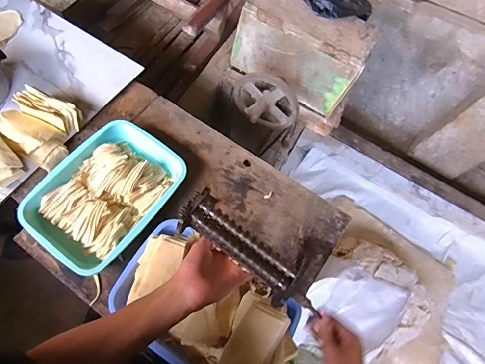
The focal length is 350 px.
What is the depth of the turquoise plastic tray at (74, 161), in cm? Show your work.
Endpoints: (157, 138), (46, 250)
Actual size: about 32.8 cm
Size in the image = sqrt((157 - 46)^2 + (250 - 138)^2) = 158 px
Distance = focal length * actual size / size in the image = 350 * 32.8 / 158 = 72.7 cm
